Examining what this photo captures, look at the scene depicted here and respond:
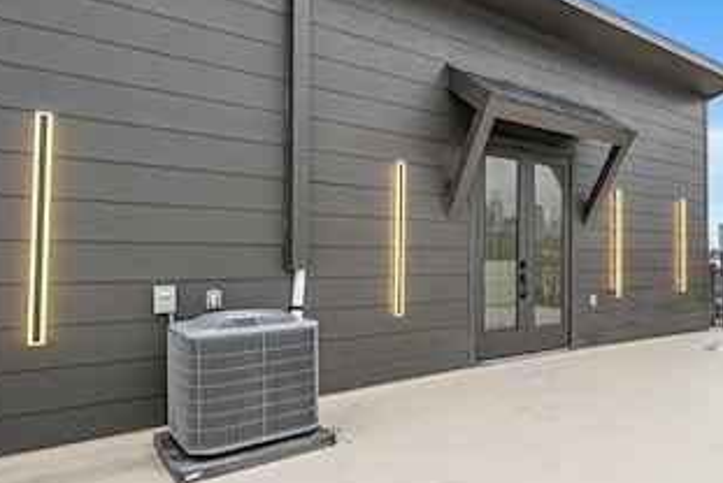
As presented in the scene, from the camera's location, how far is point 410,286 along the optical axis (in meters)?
4.38

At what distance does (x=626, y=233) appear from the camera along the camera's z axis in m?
5.63

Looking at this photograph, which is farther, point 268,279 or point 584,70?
point 584,70

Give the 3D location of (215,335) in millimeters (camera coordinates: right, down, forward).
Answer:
(-641, 457, 2784)

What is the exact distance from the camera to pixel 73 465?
9.94ft

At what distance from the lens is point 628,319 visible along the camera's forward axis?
5634mm

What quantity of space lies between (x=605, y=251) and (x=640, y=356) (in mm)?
1307

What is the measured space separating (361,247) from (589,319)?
9.62 ft

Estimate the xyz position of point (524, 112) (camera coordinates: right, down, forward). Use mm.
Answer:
(1440, -1133, 4257)

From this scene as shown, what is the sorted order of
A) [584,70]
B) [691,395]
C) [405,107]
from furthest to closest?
[584,70] → [405,107] → [691,395]

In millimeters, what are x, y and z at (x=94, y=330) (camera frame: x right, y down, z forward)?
(-1392, 504, 3409)

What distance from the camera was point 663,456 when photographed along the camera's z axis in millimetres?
2276

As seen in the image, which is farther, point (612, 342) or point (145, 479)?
point (612, 342)

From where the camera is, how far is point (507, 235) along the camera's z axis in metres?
4.94

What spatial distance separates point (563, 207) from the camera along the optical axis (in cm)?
526

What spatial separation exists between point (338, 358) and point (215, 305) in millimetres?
983

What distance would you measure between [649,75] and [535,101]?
2.74 m

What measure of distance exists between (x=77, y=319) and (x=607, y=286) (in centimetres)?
484

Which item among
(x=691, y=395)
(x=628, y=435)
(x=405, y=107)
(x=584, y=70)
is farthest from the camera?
(x=584, y=70)

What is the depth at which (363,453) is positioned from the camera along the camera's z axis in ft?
9.11

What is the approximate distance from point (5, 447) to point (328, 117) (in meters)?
2.67

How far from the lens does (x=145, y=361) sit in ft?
11.5
